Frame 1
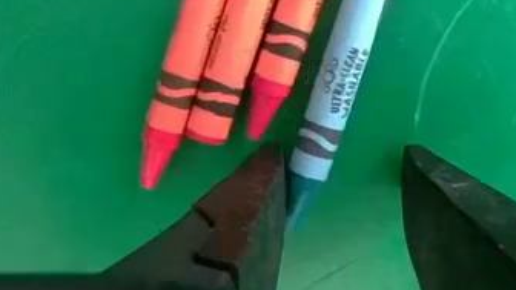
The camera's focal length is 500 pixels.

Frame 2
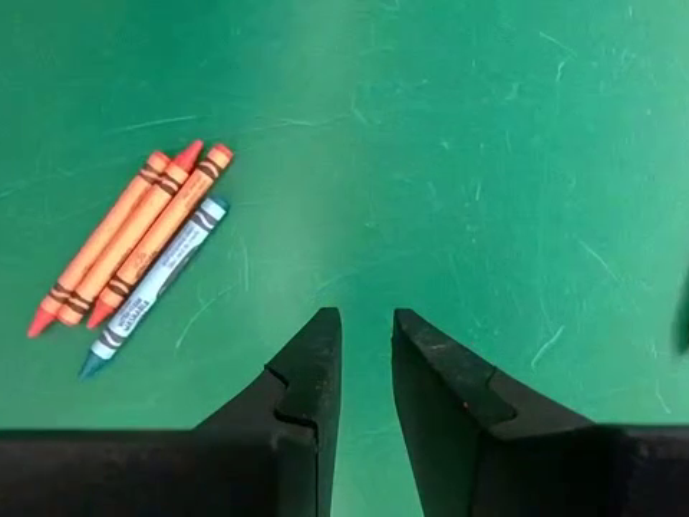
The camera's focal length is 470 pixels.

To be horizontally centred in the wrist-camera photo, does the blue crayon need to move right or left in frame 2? right
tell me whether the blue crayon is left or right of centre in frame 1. right
